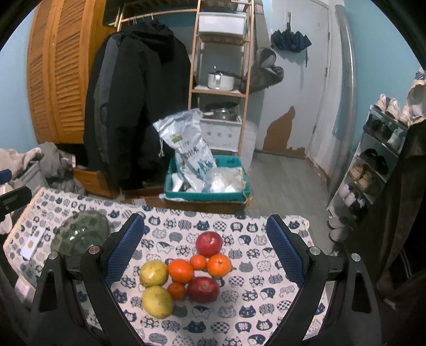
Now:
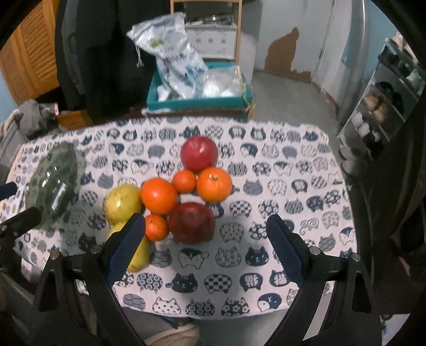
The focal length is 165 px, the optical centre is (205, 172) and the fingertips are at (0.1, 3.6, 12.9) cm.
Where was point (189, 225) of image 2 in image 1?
[203, 291]
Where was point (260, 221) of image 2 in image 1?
[250, 289]
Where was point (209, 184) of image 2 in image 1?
[216, 266]
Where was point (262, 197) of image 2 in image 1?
[252, 273]
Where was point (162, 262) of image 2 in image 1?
[181, 313]
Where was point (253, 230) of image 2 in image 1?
[245, 295]
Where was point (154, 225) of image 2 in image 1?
[177, 289]
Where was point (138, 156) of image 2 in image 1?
[162, 239]
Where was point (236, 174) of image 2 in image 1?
[234, 258]
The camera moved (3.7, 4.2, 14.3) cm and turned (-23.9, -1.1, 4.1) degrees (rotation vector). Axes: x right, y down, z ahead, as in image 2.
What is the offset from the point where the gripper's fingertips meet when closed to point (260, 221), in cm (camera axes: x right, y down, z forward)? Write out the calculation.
In image 1: (250, 289)
Lens distortion: too large to triangulate
Estimated depth: about 27.6 cm
Right of the camera: about 9.8 cm
Down from the camera: about 8.9 cm
Offset = (right, down, depth) - fingertips = (9.8, 8.9, 27.6) - (0.1, 3.6, 12.9) = (9.7, 5.3, 14.7) cm
Is that point where the fingertips would close? no
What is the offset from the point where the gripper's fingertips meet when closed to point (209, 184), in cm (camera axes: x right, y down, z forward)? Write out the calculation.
In image 1: (216, 266)
Lens distortion: too large to triangulate
Estimated depth: about 26.6 cm
Right of the camera = (x - centre x) * depth / focal length = (209 - 205) * 26.6 / 165 = 0.6 cm
Down from the camera = (y - centre y) * depth / focal length = (184 - 172) * 26.6 / 165 = 1.9 cm
Offset = (right, down, depth) - fingertips = (0.6, 1.9, 26.6) - (0.1, 3.6, 12.9) = (0.5, -1.7, 13.7) cm
Is that point where the fingertips would close? no
